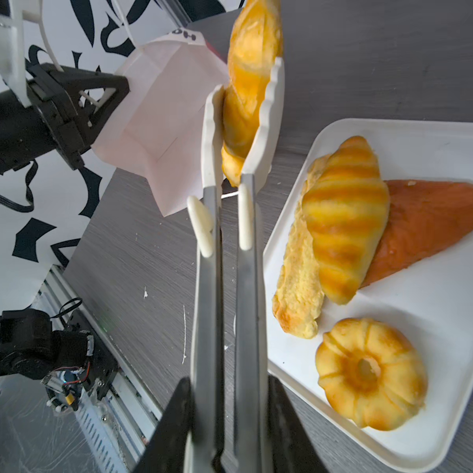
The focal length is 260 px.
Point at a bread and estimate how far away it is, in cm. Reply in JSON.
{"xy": [370, 367], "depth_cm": 22.9}
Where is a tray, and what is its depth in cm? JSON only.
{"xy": [444, 299], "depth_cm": 24.0}
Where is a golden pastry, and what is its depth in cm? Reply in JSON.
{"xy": [299, 296], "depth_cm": 28.4}
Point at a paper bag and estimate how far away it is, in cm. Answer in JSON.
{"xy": [168, 94], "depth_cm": 31.3}
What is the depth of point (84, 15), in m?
0.61
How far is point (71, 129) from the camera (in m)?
0.25
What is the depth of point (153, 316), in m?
0.44
